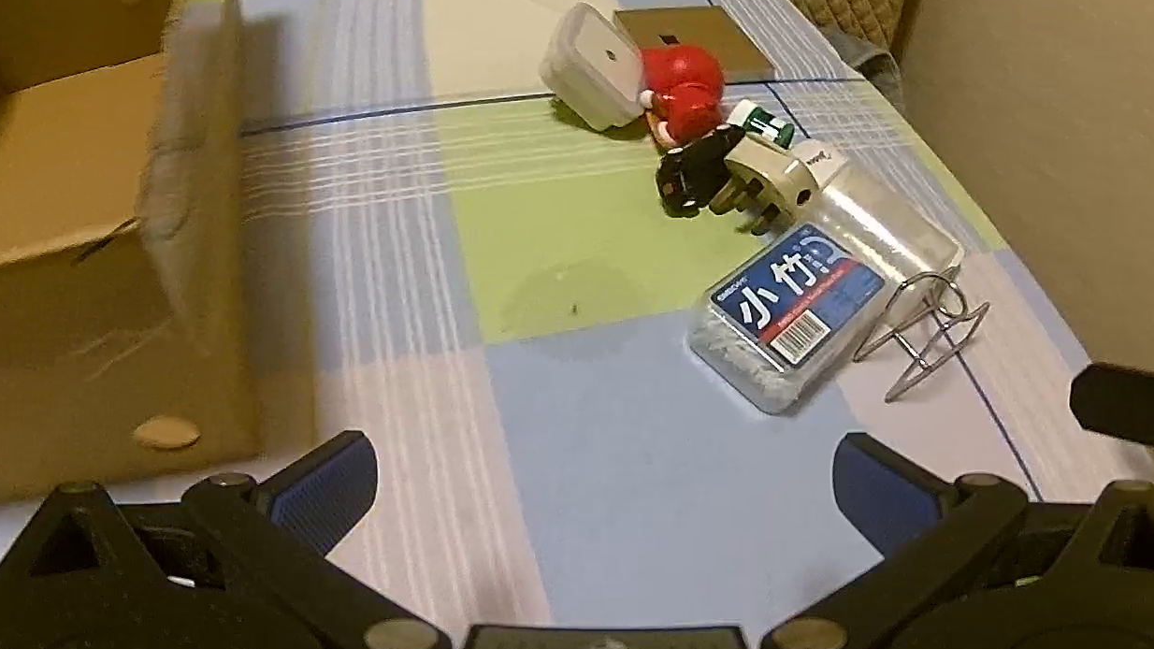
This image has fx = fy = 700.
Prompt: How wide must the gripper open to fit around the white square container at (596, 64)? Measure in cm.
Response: 6.7 centimeters

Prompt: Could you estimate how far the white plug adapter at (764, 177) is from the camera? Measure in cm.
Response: 32.9 centimeters

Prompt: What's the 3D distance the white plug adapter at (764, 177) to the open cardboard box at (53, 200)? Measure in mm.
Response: 395 millimeters

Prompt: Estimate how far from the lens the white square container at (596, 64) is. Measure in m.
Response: 0.376 meters

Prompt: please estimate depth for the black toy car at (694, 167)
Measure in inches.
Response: 13.9 inches

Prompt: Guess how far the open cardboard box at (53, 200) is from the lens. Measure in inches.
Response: 12.2 inches

